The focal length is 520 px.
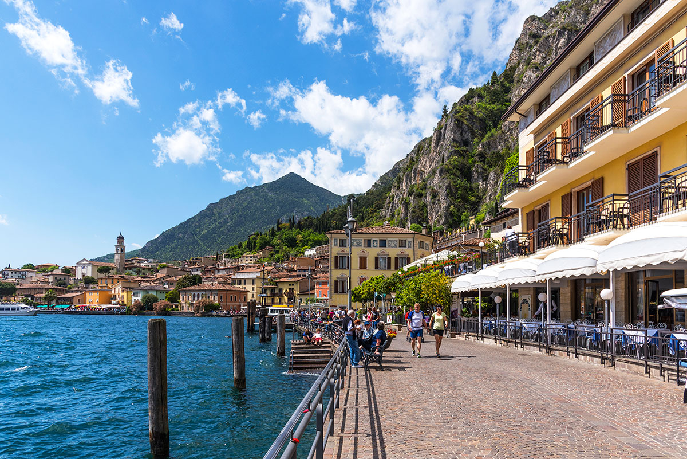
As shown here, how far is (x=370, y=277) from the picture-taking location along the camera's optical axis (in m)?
67.6

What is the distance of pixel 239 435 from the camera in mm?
13898

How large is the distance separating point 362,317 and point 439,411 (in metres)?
36.9

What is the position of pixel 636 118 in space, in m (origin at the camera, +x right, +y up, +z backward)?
(9.36, 3.54, -16.75)

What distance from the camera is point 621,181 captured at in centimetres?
1856

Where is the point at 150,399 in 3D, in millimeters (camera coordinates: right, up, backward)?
(-4691, -4126, -12781)

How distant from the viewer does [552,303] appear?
2284 centimetres

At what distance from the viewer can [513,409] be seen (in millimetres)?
8672

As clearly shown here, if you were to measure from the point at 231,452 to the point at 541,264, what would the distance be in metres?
11.2

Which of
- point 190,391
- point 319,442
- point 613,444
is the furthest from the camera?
point 190,391

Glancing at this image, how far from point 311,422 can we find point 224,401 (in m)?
14.8

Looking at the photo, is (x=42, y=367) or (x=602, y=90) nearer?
(x=602, y=90)

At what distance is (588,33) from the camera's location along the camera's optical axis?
20.5 meters

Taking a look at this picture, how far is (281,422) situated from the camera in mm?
15039

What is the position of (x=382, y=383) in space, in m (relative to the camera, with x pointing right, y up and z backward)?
(0.86, -3.43, -11.68)

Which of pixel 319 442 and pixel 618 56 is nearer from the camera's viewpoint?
pixel 319 442

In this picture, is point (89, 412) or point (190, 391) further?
point (190, 391)

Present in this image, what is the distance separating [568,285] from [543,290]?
3107 millimetres

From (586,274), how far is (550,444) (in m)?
9.17

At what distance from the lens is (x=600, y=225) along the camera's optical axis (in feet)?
60.6

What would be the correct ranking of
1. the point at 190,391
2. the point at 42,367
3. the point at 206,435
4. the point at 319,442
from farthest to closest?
the point at 42,367 → the point at 190,391 → the point at 206,435 → the point at 319,442

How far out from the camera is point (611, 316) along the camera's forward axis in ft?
47.4

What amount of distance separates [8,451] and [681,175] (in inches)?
760
